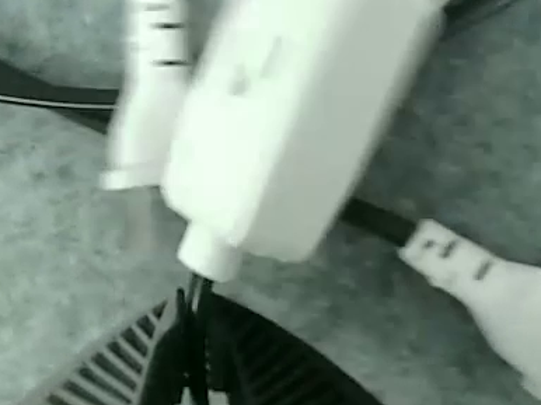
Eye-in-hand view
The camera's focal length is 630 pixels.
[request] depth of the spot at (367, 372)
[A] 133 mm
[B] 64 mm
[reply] A
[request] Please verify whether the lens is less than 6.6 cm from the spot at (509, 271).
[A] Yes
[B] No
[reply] B
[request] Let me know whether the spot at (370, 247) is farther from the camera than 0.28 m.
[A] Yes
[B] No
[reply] B
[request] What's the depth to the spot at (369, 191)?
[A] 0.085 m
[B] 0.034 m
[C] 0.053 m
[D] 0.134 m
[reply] D
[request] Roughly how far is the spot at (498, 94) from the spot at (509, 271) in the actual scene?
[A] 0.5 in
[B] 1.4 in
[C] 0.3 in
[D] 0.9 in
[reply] B
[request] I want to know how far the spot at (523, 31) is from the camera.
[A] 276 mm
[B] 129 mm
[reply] B
